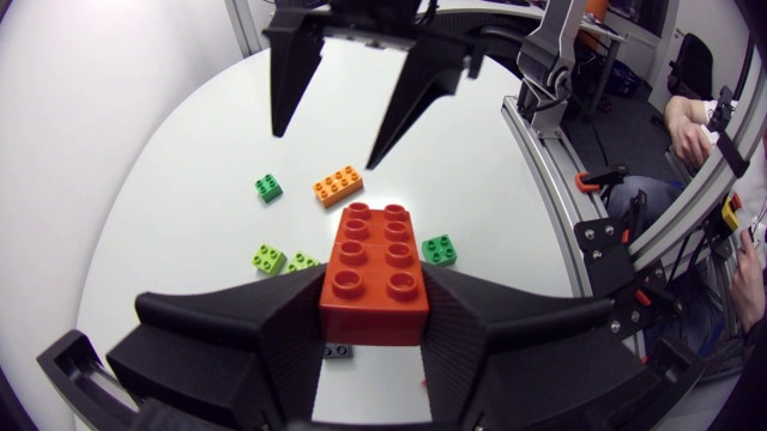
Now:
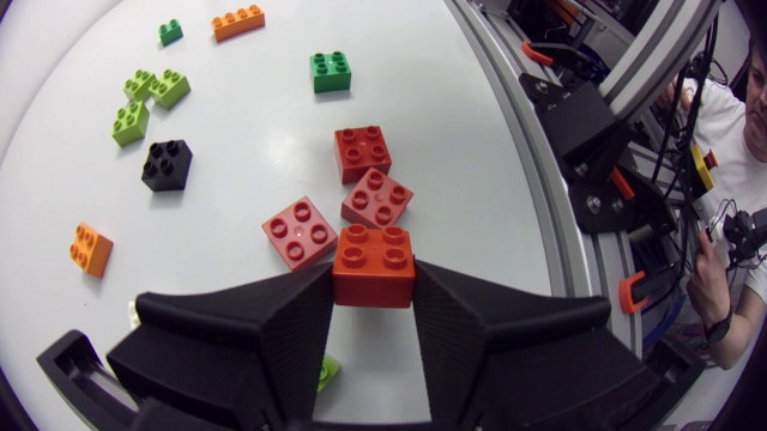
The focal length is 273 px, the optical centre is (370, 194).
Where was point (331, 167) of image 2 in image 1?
hidden
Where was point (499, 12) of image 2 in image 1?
[552, 131]
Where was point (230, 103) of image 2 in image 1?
hidden
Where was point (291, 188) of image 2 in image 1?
hidden
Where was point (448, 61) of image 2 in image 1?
[519, 206]
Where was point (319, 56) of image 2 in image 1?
[429, 241]
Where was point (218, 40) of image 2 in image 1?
[325, 206]
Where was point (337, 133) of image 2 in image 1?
hidden
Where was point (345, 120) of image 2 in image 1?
hidden
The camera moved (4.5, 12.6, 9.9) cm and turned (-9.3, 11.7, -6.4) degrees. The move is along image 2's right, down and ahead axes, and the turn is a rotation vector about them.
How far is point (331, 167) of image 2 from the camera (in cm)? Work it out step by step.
Same point in image 1: hidden, so can't triangulate
Estimated depth ≈ 18.6 cm
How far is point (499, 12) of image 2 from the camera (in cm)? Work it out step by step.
Same point in image 1: (552, 131)
Lens distortion: too large to triangulate
Estimated depth ≈ 29.1 cm
